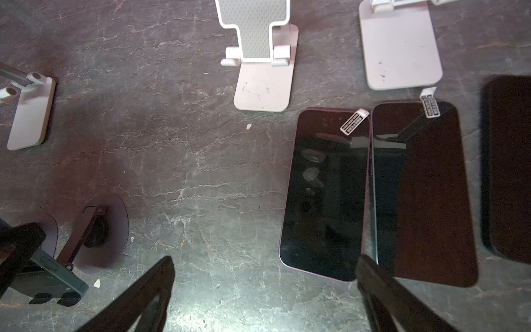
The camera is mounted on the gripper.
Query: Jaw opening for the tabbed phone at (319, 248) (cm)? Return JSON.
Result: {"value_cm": 6.9}
